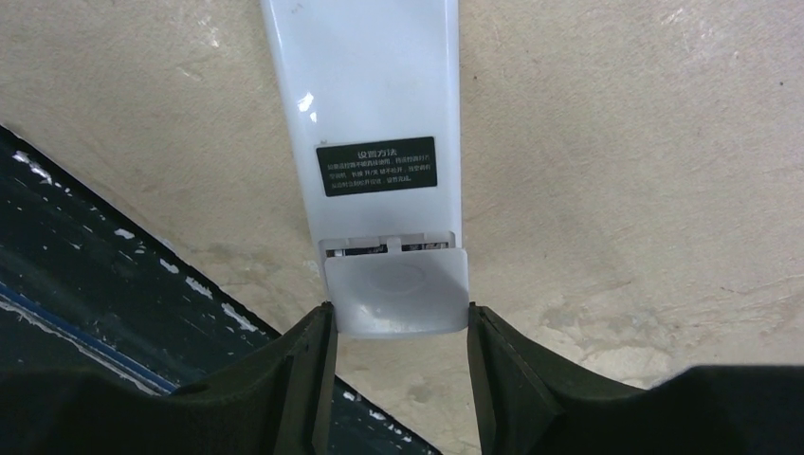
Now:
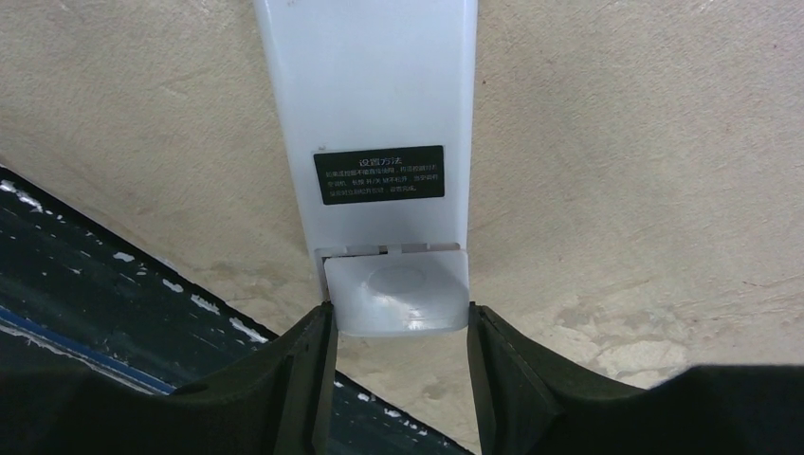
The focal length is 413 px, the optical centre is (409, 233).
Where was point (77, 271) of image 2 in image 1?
[77, 246]
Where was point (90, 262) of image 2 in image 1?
[91, 237]
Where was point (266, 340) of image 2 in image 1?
[256, 329]
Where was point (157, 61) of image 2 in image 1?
[177, 43]
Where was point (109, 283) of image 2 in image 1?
[107, 261]
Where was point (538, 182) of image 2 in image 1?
[524, 176]
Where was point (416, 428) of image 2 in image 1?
[401, 434]
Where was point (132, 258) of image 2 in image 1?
[132, 235]
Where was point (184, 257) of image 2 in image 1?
[183, 237]
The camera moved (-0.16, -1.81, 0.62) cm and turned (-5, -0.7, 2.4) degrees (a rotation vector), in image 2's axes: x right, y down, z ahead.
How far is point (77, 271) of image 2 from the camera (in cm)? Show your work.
In image 1: (77, 246)
Lens distortion: small
Without the rotation = (77, 246) rotated by (5, 0.7, -2.4) degrees = (85, 224)
Parallax in y = 224 - 271 = -47 px
Pixels from centre = 224 - 233 = -9 px
Depth = (focal length * move down - pixels from centre * move ahead) / parallax = (413 * (-1.81) - (-9) * 0.62) / (-47) = (-747.53 - (-5.58)) / (-47) = -741.95 / (-47) = 15.8 cm
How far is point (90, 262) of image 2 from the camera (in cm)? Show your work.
In image 1: (91, 237)
Lens distortion: small
Without the rotation = (91, 237) rotated by (5, 0.7, -2.4) degrees = (98, 214)
Parallax in y = 214 - 262 = -48 px
Pixels from centre = 214 - 233 = -19 px
Depth = (focal length * move down - pixels from centre * move ahead) / parallax = (413 * (-1.81) - (-19) * 0.62) / (-48) = (-747.53 - (-11.78)) / (-48) = -735.75 / (-48) = 15.3 cm
